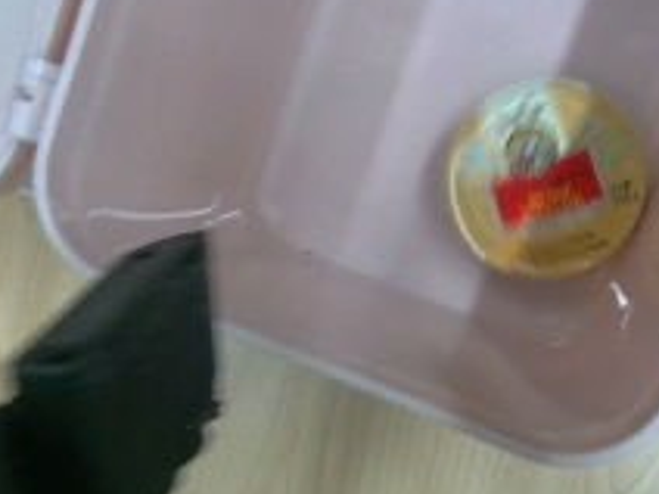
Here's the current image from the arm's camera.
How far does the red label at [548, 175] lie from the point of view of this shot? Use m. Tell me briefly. It's 0.24m away.
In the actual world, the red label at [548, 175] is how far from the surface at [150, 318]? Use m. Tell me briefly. Roughly 0.20m in a straight line.
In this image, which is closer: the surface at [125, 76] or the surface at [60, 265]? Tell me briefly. the surface at [125, 76]
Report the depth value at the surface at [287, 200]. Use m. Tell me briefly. Maybe 0.28m.
